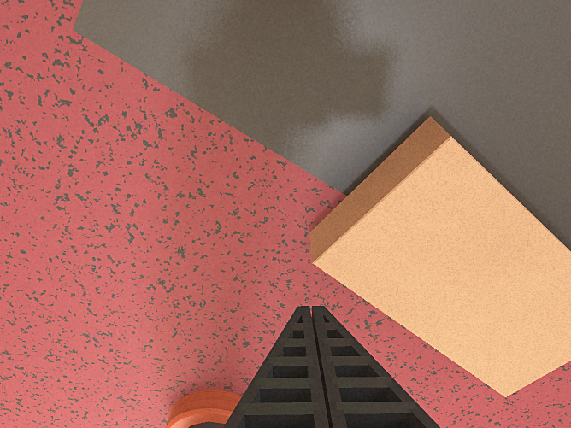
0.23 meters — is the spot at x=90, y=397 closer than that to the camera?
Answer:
no
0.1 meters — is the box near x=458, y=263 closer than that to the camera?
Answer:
no
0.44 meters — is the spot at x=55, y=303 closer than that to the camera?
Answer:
yes
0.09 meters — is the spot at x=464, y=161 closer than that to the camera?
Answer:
no
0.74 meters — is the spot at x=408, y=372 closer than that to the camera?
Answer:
yes
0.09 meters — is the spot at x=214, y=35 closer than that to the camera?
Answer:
no
